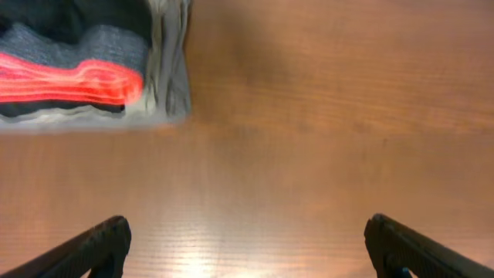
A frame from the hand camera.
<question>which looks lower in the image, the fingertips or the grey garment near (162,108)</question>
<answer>the fingertips</answer>
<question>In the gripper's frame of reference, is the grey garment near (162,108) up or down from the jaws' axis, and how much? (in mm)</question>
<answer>23 mm down</answer>
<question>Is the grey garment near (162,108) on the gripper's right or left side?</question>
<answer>left</answer>
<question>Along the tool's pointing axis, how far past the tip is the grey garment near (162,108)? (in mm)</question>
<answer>around 203 mm</answer>
